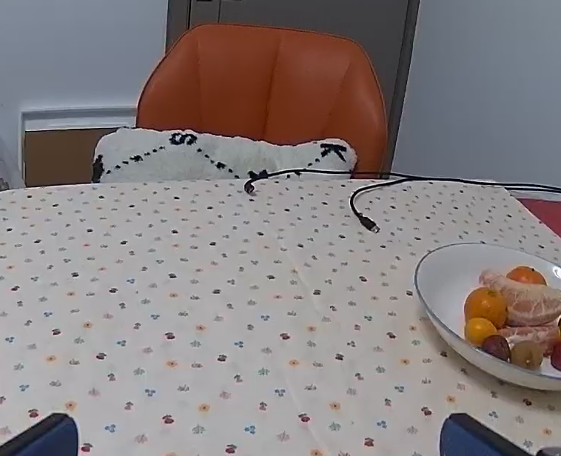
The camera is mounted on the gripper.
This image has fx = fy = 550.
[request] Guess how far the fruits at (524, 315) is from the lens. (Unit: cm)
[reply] Roughly 44.3 cm.
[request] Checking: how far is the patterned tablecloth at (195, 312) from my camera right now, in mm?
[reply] Roughly 441 mm.
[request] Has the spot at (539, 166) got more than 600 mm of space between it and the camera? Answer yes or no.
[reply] Yes.
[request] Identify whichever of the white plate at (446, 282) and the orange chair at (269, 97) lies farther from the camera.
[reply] The orange chair.
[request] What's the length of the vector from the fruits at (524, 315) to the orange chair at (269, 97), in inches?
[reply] Roughly 30.2 in.
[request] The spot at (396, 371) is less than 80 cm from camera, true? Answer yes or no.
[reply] Yes.
